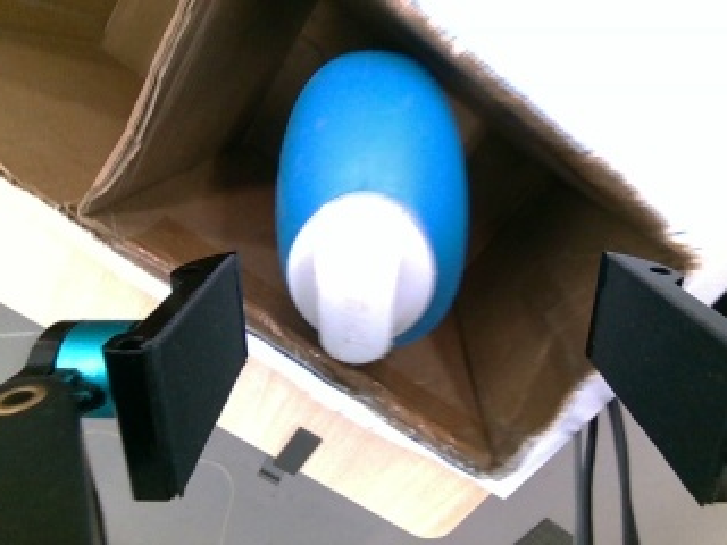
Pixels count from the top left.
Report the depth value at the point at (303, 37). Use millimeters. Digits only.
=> 269
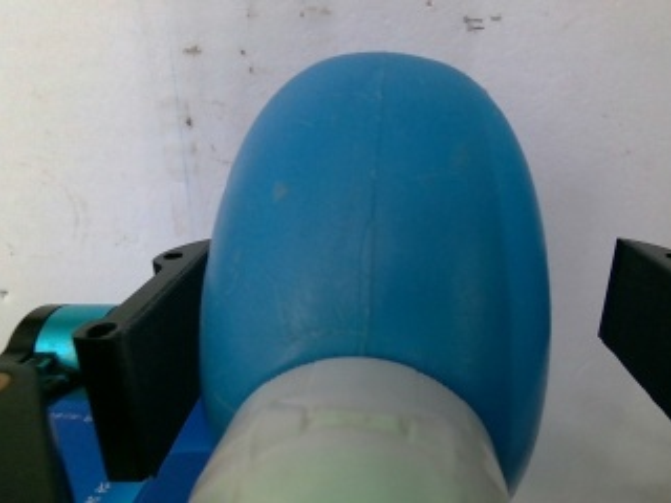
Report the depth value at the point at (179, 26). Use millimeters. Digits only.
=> 209
